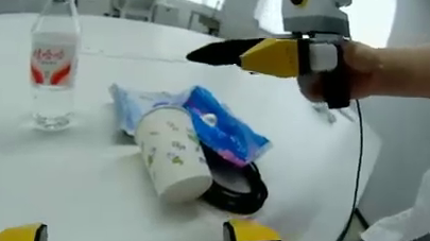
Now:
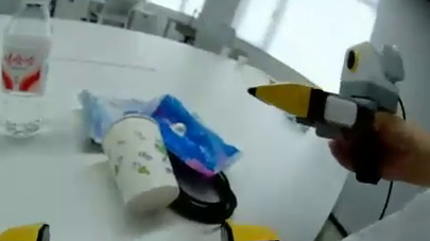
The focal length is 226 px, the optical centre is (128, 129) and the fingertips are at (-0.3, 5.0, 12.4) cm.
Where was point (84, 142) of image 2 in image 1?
[116, 134]
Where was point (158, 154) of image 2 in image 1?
[191, 144]
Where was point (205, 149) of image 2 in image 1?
[236, 139]
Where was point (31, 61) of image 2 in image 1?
[61, 55]
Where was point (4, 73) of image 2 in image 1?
[34, 68]
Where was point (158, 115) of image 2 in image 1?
[189, 106]
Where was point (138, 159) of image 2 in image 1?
[172, 150]
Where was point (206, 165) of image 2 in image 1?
[238, 155]
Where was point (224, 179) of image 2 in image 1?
[255, 170]
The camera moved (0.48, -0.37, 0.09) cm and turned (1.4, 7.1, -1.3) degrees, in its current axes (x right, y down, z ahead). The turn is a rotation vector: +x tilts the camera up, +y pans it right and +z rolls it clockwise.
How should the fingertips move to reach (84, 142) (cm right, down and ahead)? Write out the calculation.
Same point in image 1: (116, 134)
Lens distortion: small
Without the rotation = (116, 134) rotated by (-1.4, -7.1, 1.3) degrees = (87, 139)
Shift in x = 87 - 84 = 3 px, too small to triangulate
Depth by eye: about 28.5 cm
Right of the camera = (x - centre x) * depth / focal length = (84 - 128) * 28.5 / 226 = -5.5 cm
Down from the camera = (y - centre y) * depth / focal length = (142 - 129) * 28.5 / 226 = 1.6 cm
From the fingertips = (right, down, depth) - fingertips = (-5.5, 1.6, 28.5) - (-0.3, 5.0, 12.4) = (-5.2, -3.4, 16.1) cm
If I closed now, would that point be between the fingertips? no
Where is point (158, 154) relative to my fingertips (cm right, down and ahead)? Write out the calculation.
Same point in image 1: (191, 144)
Lens distortion: small
Without the rotation = (191, 144) rotated by (-1.4, -7.1, 1.3) degrees = (161, 150)
Shift in y = 150 - 154 = -4 px, too small to triangulate
Depth by eye: about 20.9 cm
Right of the camera = (x - centre x) * depth / focal length = (158 - 128) * 20.9 / 226 = 2.8 cm
Down from the camera = (y - centre y) * depth / focal length = (154 - 129) * 20.9 / 226 = 2.3 cm
From the fingertips = (right, down, depth) - fingertips = (2.8, 2.3, 20.9) - (-0.3, 5.0, 12.4) = (3.1, -2.7, 8.5) cm
If I closed now, would that point be between the fingertips? no
